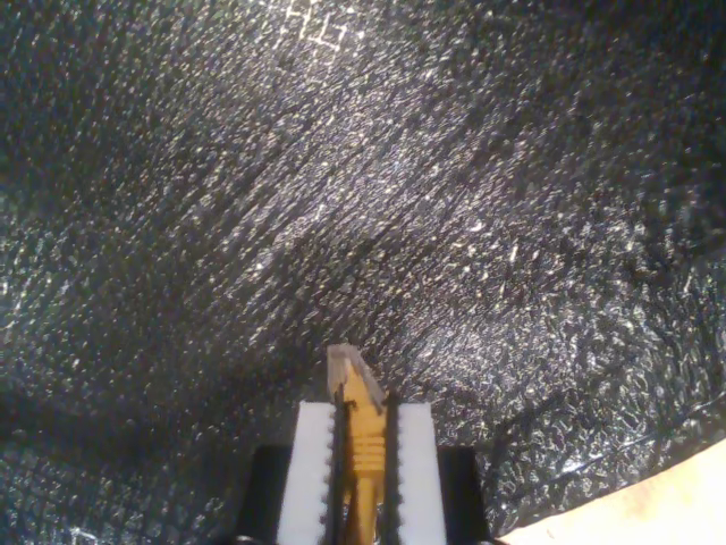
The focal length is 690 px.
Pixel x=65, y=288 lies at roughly 0.32 meters from the camera.
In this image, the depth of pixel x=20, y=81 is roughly 0.33 meters.
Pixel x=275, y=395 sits 0.31 meters from the camera.
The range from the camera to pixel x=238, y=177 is 0.32 meters.
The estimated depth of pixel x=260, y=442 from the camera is 0.31 meters.
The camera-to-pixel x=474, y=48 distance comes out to 0.32 meters.
